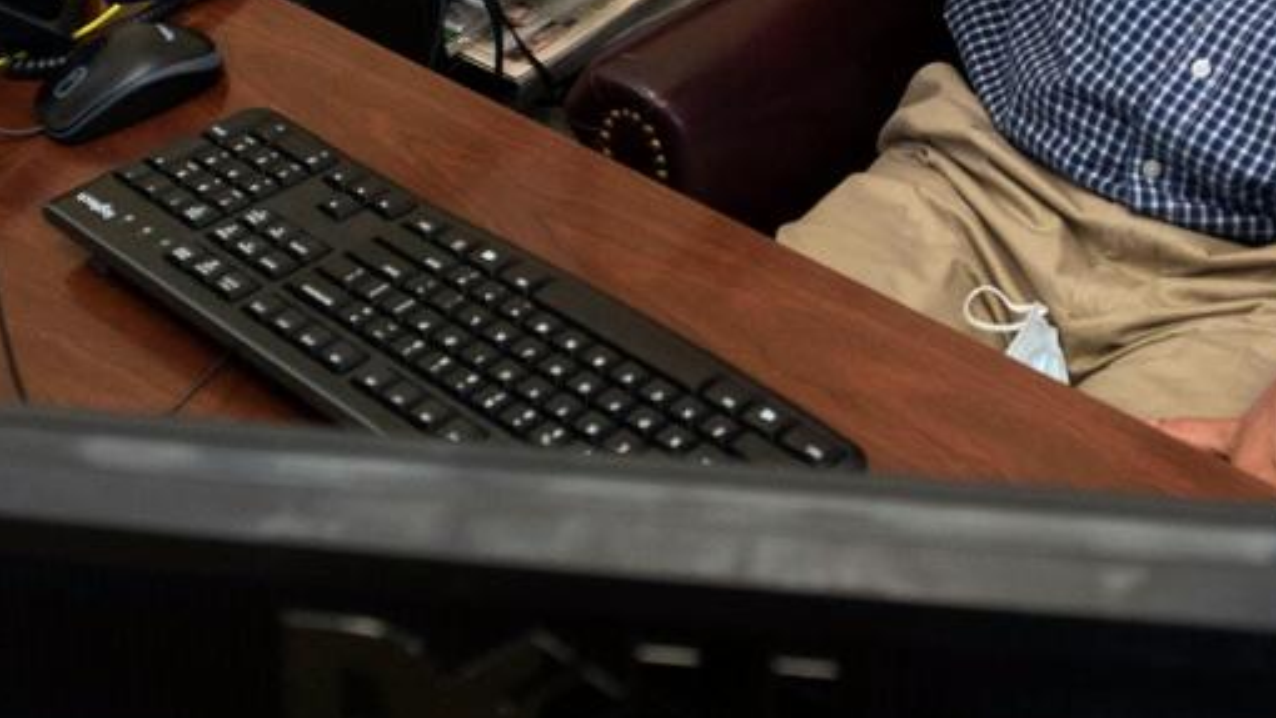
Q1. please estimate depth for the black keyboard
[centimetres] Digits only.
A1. 94.0

